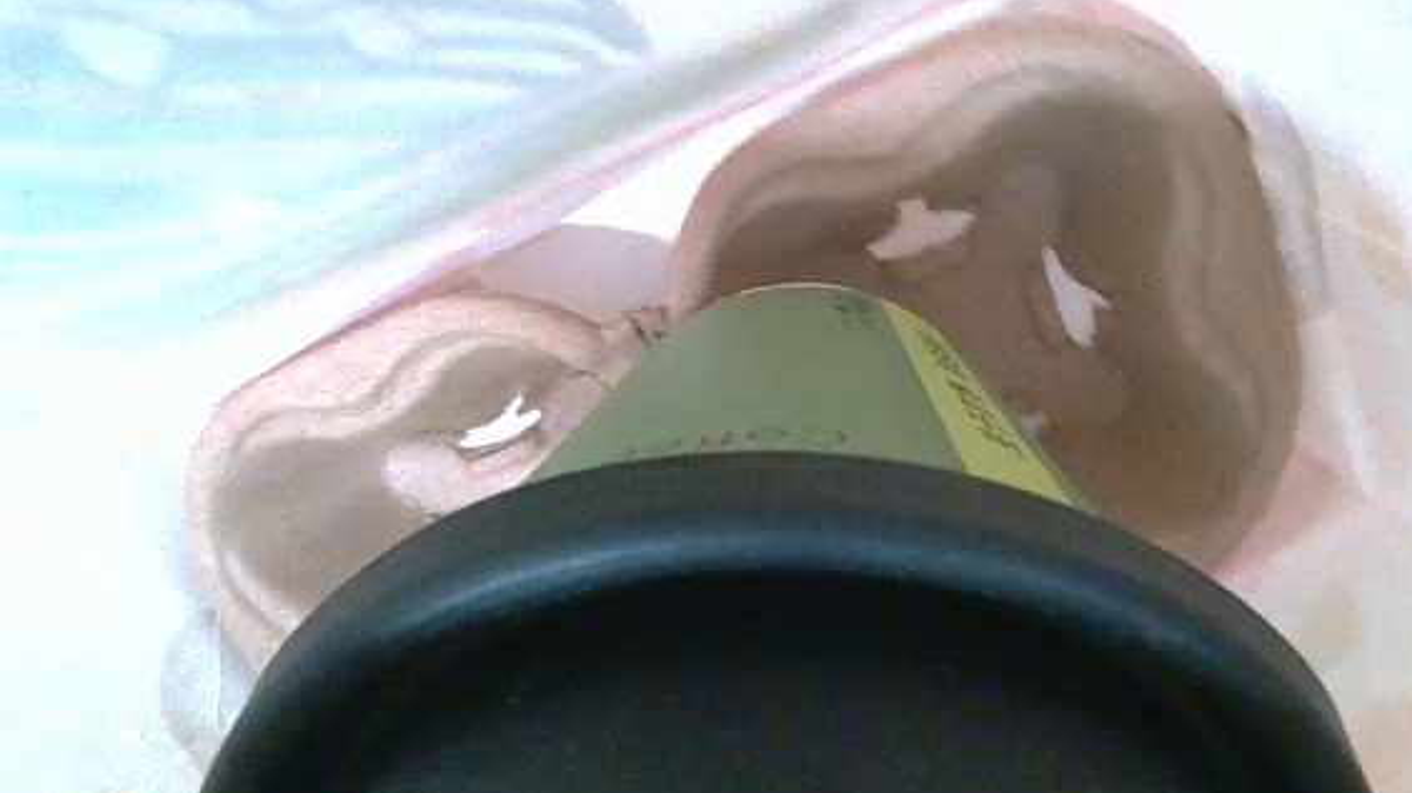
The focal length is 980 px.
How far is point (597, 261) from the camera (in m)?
0.270
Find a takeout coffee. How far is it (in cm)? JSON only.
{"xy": [797, 659], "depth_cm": 5.4}
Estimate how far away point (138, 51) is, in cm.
29.0
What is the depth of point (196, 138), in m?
0.284
